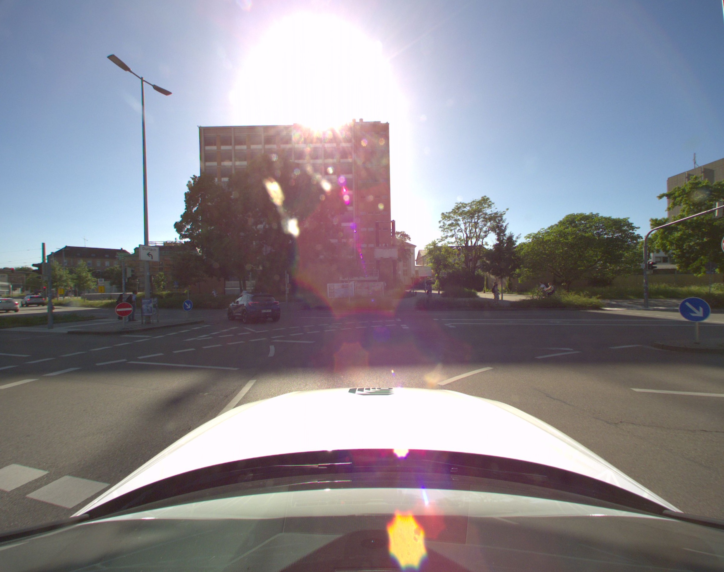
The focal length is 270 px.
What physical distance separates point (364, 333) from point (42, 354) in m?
9.18

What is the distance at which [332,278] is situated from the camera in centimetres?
4107

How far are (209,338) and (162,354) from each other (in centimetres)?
264

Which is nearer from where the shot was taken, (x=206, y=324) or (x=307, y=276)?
(x=206, y=324)

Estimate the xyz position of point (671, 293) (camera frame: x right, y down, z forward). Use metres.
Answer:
(26.83, 0.80, 23.90)

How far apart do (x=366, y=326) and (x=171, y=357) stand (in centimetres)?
701

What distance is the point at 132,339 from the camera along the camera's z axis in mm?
9791

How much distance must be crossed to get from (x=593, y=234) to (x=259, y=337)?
1046 inches

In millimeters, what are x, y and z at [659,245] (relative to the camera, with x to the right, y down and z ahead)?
(32405, -4280, 30060)

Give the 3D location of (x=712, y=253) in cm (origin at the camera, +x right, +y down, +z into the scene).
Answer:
(3303, -295, 2592)

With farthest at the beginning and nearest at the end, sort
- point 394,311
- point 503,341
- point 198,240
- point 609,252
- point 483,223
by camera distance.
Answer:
point 483,223, point 198,240, point 609,252, point 394,311, point 503,341

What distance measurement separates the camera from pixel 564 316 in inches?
570

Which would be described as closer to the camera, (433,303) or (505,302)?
(433,303)

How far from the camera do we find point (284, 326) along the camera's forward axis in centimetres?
1212

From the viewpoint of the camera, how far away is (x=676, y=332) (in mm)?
8984

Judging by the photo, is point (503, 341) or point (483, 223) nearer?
point (503, 341)

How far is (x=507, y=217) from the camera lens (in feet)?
67.2

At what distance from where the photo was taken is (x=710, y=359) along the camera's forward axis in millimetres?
5525

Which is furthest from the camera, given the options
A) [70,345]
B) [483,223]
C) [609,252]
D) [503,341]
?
[483,223]

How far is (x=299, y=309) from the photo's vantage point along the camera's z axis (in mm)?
23790

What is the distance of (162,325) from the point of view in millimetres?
12605

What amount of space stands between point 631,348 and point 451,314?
10.5 meters

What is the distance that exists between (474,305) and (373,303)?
7.77m
